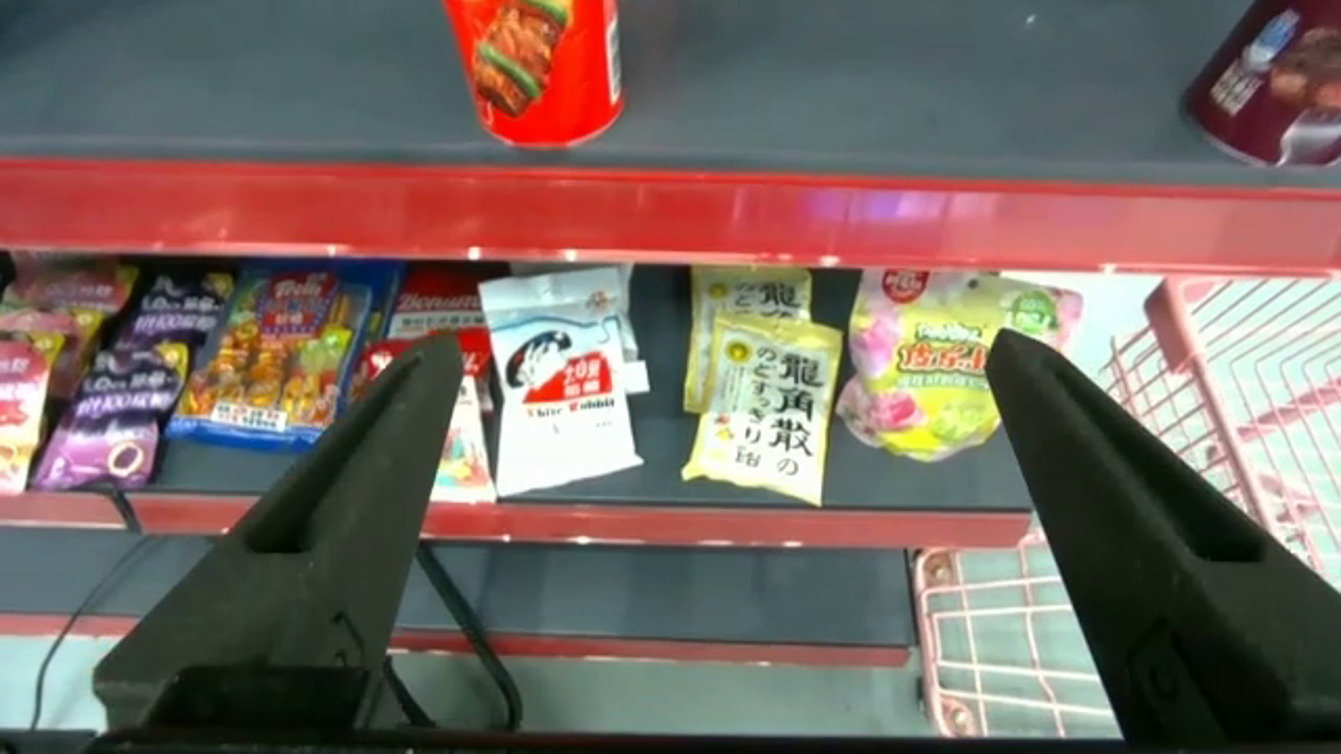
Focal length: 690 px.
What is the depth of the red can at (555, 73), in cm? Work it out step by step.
Real span ≈ 6.0 cm
Opposite edges: (466, 73), (619, 73)
Apparent span = 619 − 466 = 153 px
Distance = focal length × real span / apparent span = 690 × 6.0 / 153 = 27.1 cm
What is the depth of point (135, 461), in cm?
67.0
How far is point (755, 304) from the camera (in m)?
0.748
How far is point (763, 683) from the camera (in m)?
1.082
